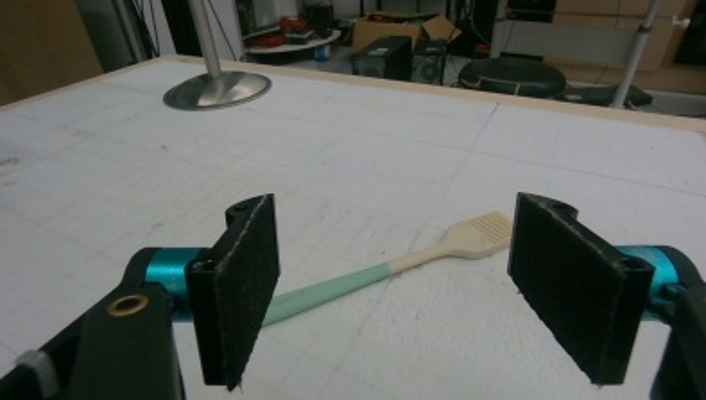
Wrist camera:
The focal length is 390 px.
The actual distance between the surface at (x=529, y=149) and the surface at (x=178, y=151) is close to 350 millimetres.
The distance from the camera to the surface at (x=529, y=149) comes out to 369 millimetres.
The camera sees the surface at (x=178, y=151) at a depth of 403 millimetres.
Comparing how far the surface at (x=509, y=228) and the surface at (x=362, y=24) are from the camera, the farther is the surface at (x=362, y=24).
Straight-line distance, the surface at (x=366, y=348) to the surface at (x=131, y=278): 154 millimetres.
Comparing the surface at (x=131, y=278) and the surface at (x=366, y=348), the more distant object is the surface at (x=366, y=348).
